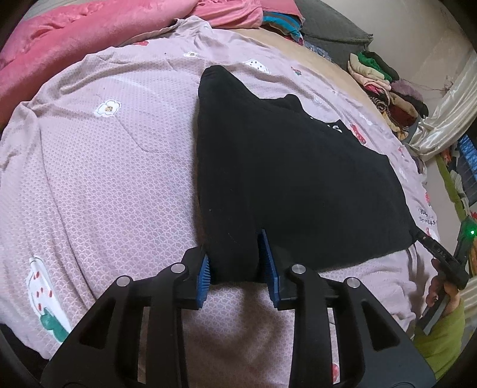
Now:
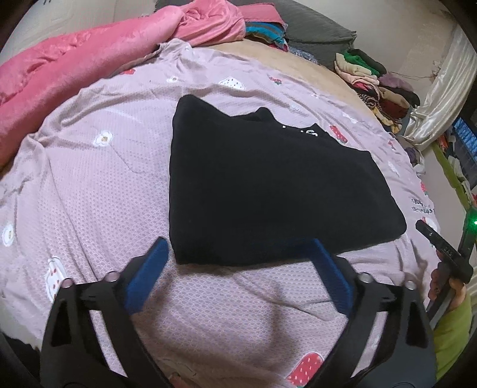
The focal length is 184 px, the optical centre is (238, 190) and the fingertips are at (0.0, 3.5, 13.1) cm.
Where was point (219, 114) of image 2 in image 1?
[248, 94]
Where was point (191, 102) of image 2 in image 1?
[221, 75]
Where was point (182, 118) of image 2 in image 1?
[211, 91]
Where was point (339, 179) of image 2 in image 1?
[364, 182]
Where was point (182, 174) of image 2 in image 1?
[213, 157]
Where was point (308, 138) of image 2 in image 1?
[334, 133]
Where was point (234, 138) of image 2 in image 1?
[265, 122]
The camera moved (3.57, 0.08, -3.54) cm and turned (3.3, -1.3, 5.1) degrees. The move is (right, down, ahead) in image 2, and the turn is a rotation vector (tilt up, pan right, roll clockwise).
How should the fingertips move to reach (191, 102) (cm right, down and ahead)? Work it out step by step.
Same point in image 1: (221, 75)
Lens distortion: noticeable, but triangulation still works here
With the camera's turn undone = (221, 75) rotated by (-3.3, 1.3, -5.1) degrees = (216, 91)
Shift in x = 216 - 191 = 25 px
Pixels from centre = 216 - 238 = -22 px
Depth = (focal length × move right - pixels from centre × move ahead) / shift = (184 × 3.57 - (-22) × (-3.54)) / 25 = (656.88 - 77.88) / 25 = 579 / 25 = 23.2 cm
Right of the camera ≈ -6.5 cm
Down from the camera ≈ -12.3 cm
Offset = (right, down, depth) - fingertips = (-6.5, -12.3, 23.2) - (0.0, 3.5, 13.1) = (-6.5, -15.8, 10.1) cm
Between the fingers? no
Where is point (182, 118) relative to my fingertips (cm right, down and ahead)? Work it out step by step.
Same point in image 1: (211, 91)
Lens distortion: noticeable, but triangulation still works here
With the camera's turn undone = (211, 91) rotated by (-3.3, 1.3, -5.1) degrees = (208, 107)
Shift in x = 208 - 182 = 26 px
Pixels from centre = 208 - 238 = -30 px
Depth = (focal length × move right - pixels from centre × move ahead) / shift = (184 × 3.57 - (-30) × (-3.54)) / 26 = (656.88 - 106.2) / 26 = 550.68 / 26 = 21.2 cm
Right of the camera ≈ -7.0 cm
Down from the camera ≈ -9.0 cm
Offset = (right, down, depth) - fingertips = (-7.0, -9.0, 21.2) - (0.0, 3.5, 13.1) = (-7.0, -12.5, 8.1) cm
Between the fingers? no
